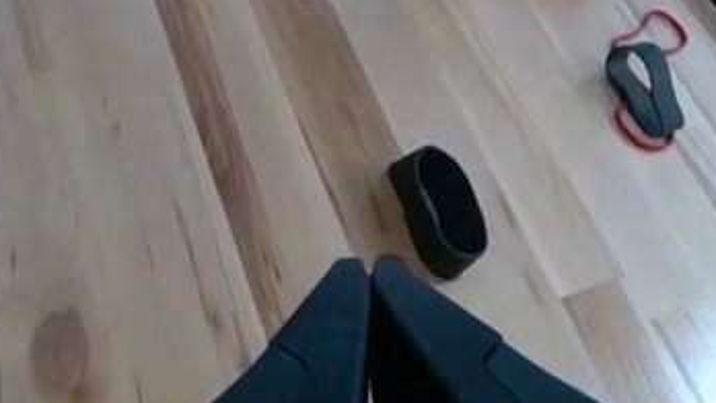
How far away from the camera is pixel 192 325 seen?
0.218 metres

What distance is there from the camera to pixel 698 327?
31.8 centimetres

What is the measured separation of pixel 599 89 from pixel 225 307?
25.7cm

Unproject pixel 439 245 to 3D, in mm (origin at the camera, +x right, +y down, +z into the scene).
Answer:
(30, 17, 259)

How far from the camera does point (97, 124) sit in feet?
0.782

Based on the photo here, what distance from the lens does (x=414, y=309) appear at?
0.084 metres

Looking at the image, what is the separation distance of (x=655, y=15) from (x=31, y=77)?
38.6 cm

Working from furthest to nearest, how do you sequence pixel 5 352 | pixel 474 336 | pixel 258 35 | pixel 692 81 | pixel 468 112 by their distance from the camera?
pixel 692 81 > pixel 468 112 > pixel 258 35 > pixel 5 352 > pixel 474 336

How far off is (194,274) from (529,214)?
0.517ft

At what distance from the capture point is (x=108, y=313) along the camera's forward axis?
0.684 feet

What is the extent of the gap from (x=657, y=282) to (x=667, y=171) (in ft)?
0.249

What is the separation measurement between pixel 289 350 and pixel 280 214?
184 millimetres

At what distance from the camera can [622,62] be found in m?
0.380

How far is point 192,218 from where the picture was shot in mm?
237

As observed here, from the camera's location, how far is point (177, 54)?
0.270 meters

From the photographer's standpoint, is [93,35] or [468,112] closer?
[93,35]

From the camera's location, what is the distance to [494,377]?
2.65 inches

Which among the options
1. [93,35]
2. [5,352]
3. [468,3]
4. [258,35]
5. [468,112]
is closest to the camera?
[5,352]

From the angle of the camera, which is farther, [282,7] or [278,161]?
[282,7]

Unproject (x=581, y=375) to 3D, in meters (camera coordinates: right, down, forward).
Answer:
(0.089, 0.069, 0.276)

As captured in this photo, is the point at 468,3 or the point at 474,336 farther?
the point at 468,3

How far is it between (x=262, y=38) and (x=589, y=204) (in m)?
0.174

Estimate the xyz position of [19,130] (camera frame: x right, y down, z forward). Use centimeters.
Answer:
(-11.9, -2.5, 22.5)
